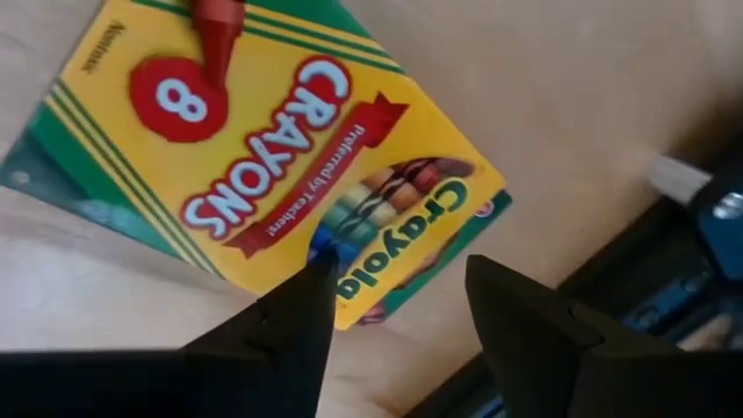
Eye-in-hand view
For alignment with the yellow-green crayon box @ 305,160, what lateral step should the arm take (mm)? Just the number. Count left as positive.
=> +25
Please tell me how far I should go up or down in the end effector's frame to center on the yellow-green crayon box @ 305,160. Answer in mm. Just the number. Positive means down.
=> -35
